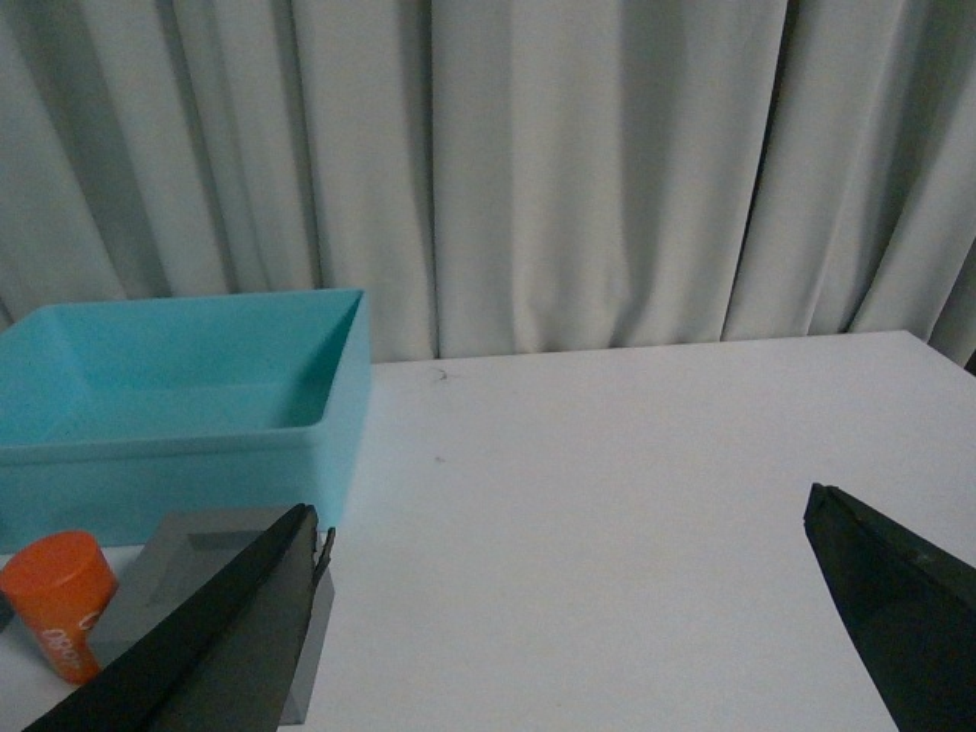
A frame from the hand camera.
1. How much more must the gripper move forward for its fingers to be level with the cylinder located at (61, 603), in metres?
0.139
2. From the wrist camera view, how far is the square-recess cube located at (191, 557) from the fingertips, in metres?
0.316
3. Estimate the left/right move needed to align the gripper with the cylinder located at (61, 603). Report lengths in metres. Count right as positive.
-0.235
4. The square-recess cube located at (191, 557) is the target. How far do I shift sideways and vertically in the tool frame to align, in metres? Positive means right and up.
[-0.180, -0.196]
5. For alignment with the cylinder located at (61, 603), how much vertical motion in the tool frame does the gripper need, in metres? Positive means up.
-0.196
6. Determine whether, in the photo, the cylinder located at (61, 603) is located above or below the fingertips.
below
